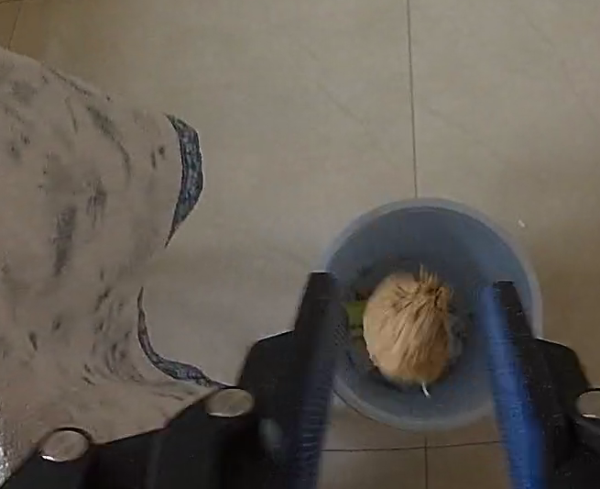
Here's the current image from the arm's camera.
Which sits in front relative to the camera, the spot at pixel (496, 61) or the blue trash bin at (501, 262)? Format: JSON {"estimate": "blue trash bin at (501, 262)"}
dist the tiled floor at (313, 79) to the spot at pixel (595, 38)? Report lengths in inches. Format: JSON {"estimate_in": 20.2}
Does the spot at pixel (139, 114) sit beyond the 30 in mark from the camera? Format: JSON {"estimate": false}
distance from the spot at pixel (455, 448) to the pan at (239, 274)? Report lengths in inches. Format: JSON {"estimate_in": null}
Estimate, in the real 3D scene, the distance from the spot at pixel (210, 75) to the spot at pixel (43, 316). Report lengths in inches. Format: JSON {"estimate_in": 30.6}
